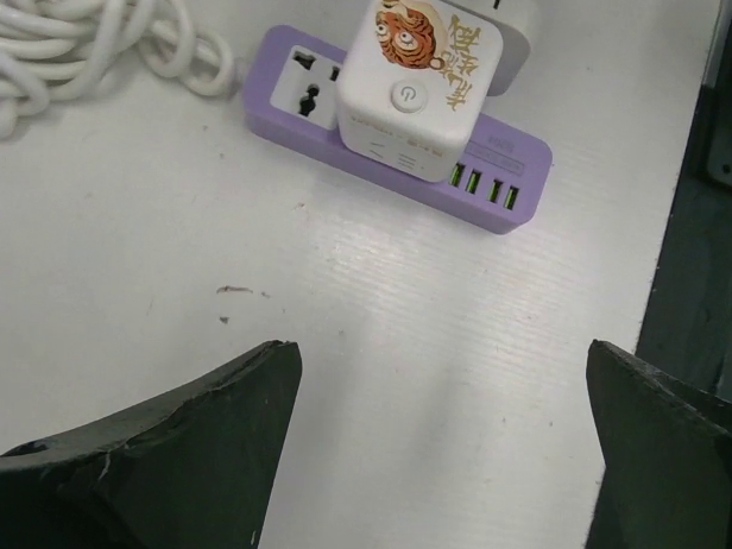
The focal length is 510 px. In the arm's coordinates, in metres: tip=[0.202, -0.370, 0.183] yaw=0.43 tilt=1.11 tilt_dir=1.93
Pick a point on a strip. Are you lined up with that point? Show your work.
Strip: pixel (515, 163)
Going straight down, the gripper lands at: (400, 371)
Offset right in the image ≈ 0.058 m
Offset up in the image ≈ 0.113 m
Image right, in the arm's axes = (cos(yaw), sin(yaw)) = (cos(0.43), sin(0.43)) = (0.909, 0.417)
Image up, in the arm's axes = (-sin(yaw), cos(yaw)) = (-0.417, 0.909)
Move = offset right · image right + offset up · image up = 0.058 · (0.909, 0.417) + 0.113 · (-0.417, 0.909) = (0.006, 0.127) m
Goal = tip + move = (0.202, -0.370) + (0.006, 0.127) = (0.208, -0.243) m
Distance to move = √(0.006² + 0.127²) = 0.127 m
Lined up (within 0.02 m)? 0.127 ≥ 0.02, so no
